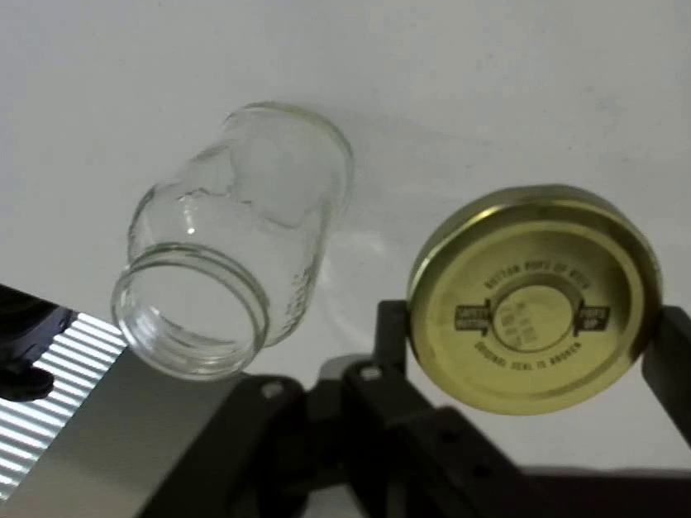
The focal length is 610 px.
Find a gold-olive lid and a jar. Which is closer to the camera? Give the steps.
Gold-olive lid: pixel (533, 381), depth ≈ 16.5 cm
Jar: pixel (238, 216), depth ≈ 24.7 cm
Depths: 16.5 < 24.7
Closer to the camera: gold-olive lid
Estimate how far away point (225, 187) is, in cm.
25.6
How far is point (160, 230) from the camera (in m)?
0.24
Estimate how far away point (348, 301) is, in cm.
43.8
